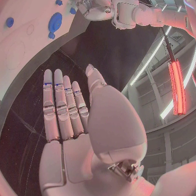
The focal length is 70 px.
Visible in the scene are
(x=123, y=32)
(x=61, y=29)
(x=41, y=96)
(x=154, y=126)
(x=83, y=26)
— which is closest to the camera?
(x=61, y=29)

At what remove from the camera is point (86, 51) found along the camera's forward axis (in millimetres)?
898

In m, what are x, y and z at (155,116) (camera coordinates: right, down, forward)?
(2.065, 0.567, 1.841)

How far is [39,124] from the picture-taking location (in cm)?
52.7

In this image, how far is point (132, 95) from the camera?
2198 millimetres

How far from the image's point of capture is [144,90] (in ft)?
7.684

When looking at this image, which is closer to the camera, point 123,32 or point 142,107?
point 123,32

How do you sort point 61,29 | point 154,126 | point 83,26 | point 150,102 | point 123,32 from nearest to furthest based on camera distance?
point 61,29 < point 83,26 < point 123,32 < point 154,126 < point 150,102

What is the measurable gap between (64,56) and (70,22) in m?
0.676

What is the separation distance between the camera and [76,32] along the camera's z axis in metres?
0.418

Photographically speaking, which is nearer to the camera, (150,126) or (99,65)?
(99,65)

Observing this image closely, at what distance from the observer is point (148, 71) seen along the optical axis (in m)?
2.143

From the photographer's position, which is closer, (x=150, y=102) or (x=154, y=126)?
(x=154, y=126)

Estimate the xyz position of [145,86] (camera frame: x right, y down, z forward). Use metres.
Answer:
(1.939, -0.341, 2.315)

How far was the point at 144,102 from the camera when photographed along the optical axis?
2337 millimetres

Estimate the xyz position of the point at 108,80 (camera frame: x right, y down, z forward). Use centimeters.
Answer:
(20.7, -26.4, 126.1)

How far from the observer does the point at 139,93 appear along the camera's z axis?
96.47 inches

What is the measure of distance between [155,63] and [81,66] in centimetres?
315.0

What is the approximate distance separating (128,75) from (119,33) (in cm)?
69.5

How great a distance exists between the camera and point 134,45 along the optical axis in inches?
37.37

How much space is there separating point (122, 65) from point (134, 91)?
163.4 centimetres

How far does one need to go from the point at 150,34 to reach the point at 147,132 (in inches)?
76.21

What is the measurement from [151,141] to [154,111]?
3.264 feet
